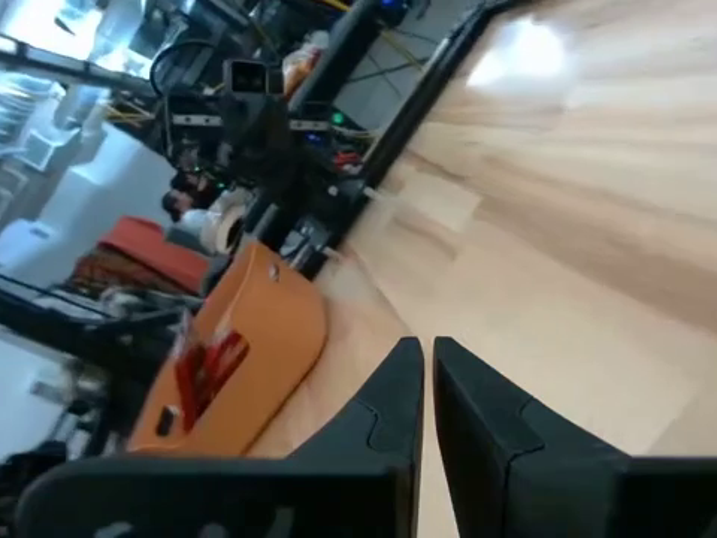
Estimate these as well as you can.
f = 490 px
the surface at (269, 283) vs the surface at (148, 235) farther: surface at (148, 235)
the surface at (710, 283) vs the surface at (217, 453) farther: surface at (217, 453)
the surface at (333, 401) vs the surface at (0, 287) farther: surface at (0, 287)
